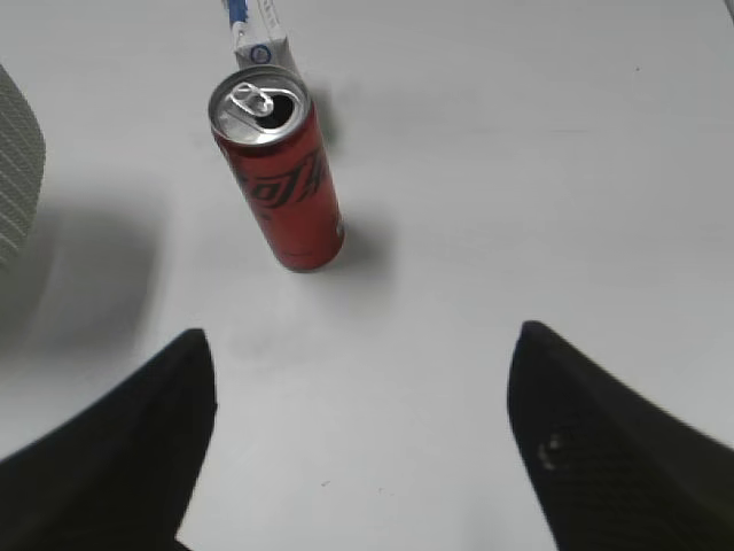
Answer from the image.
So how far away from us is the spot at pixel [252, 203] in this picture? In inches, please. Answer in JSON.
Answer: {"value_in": 12.8}
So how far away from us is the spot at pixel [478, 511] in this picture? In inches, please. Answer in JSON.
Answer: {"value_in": 12.2}
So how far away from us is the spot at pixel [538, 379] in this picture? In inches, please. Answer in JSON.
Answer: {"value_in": 4.1}
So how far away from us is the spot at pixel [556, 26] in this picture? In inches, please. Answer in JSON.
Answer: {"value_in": 18.6}
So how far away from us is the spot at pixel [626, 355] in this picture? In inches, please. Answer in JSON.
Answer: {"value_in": 13.5}
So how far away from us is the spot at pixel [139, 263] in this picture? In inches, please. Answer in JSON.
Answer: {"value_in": 15.9}
